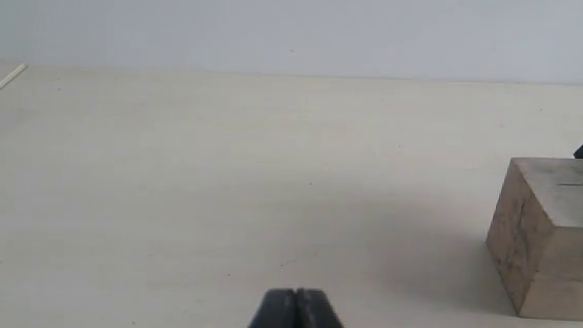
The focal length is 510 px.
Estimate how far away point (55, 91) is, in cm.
62.8
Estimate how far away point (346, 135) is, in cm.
54.1
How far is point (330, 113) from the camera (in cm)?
58.2
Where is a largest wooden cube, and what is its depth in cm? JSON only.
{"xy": [561, 237], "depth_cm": 29.2}
